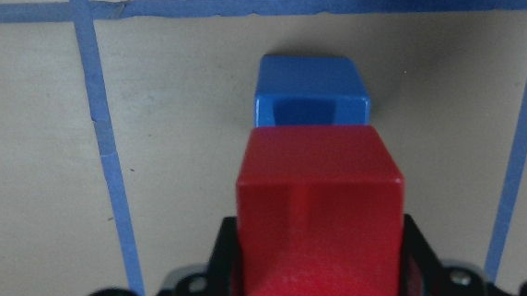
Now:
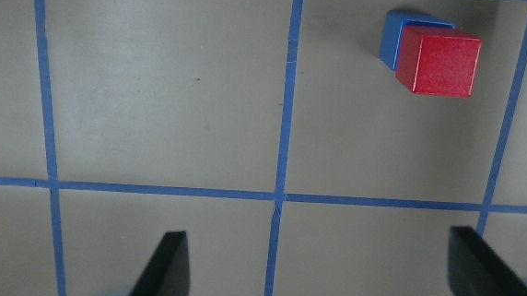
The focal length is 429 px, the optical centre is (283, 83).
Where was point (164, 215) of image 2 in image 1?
out of view
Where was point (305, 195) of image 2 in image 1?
out of view
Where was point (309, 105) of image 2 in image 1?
[158, 217]
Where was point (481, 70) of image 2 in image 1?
[452, 140]
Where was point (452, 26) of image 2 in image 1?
[365, 100]
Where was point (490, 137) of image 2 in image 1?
[479, 240]
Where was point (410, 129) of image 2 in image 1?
hidden
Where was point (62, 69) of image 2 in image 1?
out of view
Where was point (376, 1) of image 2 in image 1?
[236, 41]
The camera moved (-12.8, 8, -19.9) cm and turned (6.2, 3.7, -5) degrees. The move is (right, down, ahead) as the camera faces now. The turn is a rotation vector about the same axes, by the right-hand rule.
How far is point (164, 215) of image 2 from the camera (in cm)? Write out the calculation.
Same point in image 1: out of view, so can't triangulate
Estimated depth ≈ 47.8 cm
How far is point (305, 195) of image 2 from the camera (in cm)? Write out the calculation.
Same point in image 1: out of view, so can't triangulate
Estimated depth ≈ 47.7 cm
